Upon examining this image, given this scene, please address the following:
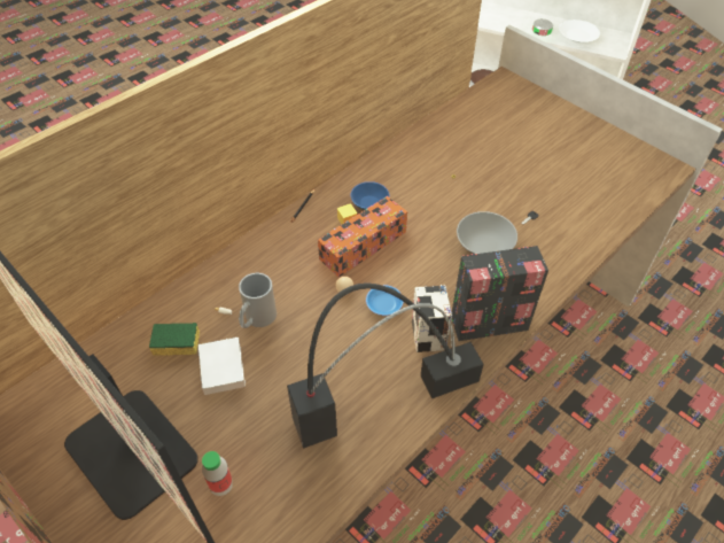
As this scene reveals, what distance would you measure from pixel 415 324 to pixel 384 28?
0.848 metres

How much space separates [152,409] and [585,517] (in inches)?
47.71

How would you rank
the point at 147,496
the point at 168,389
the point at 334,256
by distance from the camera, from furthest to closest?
the point at 334,256
the point at 168,389
the point at 147,496

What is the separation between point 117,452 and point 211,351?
0.257 m

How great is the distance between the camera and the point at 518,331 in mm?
1448

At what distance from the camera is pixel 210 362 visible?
4.515 feet

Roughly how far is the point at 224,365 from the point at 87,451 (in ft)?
0.955

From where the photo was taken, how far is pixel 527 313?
1401 mm

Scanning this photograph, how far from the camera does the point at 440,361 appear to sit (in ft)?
4.336

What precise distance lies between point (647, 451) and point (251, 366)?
1.248m

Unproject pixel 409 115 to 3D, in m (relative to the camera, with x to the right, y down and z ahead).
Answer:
(0.149, -0.492, 2.102)

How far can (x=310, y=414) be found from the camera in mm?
1193

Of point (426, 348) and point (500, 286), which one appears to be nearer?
point (500, 286)

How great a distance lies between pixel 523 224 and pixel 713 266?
115.2cm

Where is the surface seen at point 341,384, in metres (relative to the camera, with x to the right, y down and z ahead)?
(-0.042, 0.230, 1.373)

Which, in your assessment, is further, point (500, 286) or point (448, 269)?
point (448, 269)

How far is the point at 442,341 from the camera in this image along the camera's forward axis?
128.2 centimetres

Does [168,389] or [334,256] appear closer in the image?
[168,389]

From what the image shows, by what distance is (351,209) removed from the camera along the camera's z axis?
1.640 meters

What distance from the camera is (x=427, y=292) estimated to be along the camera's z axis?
4.477ft

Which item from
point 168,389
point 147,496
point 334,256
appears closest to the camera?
point 147,496

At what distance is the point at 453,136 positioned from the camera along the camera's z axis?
187.6cm

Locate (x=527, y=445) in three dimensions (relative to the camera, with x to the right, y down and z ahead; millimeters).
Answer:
(488, 516, 1956)
